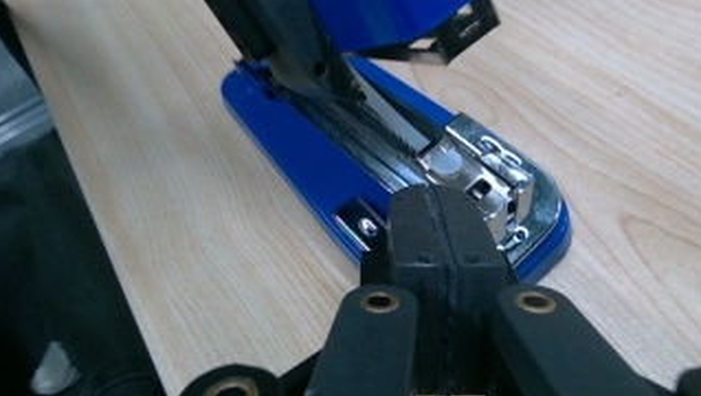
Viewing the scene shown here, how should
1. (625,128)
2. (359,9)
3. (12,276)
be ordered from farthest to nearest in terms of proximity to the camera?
(12,276), (625,128), (359,9)

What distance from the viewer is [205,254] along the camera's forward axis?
0.16 meters

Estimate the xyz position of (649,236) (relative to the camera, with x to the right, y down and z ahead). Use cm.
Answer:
(8.6, 1.1, 13.1)

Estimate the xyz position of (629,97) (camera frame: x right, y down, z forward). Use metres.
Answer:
(0.097, -0.035, 0.159)

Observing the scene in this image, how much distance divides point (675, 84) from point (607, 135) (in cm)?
3.4

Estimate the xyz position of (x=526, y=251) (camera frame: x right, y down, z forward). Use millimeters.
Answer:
(47, 14, 123)

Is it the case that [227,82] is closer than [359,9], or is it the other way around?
[359,9]

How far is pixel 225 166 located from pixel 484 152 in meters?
0.10

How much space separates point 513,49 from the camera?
0.598 feet

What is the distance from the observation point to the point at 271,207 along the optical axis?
16.4cm

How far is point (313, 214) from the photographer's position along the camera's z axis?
155 mm

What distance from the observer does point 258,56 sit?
0.10 metres

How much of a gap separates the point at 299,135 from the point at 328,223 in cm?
3.4

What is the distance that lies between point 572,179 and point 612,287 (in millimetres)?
37

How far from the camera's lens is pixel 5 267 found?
0.26 m

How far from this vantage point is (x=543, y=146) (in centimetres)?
15.5

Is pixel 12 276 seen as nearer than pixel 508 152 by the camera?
No

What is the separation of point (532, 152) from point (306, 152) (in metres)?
0.07

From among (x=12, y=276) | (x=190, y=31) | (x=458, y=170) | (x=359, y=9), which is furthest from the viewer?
(x=12, y=276)

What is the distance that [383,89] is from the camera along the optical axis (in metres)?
0.15

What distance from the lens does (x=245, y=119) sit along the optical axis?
17.7cm

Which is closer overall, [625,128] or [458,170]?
[458,170]

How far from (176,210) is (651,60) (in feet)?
0.59
